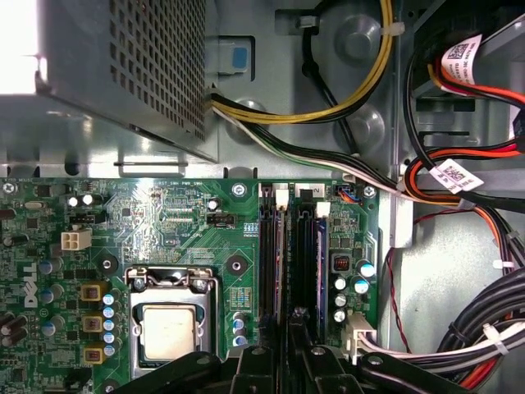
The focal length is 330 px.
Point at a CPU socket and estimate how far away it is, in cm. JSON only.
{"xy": [174, 300], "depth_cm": 18.2}
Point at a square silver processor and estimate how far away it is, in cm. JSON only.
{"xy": [168, 336], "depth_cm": 18.2}
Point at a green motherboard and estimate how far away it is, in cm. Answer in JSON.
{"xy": [83, 240], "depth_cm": 17.8}
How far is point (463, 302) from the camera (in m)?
0.20
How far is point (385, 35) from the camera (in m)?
0.13
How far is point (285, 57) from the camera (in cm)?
18.9
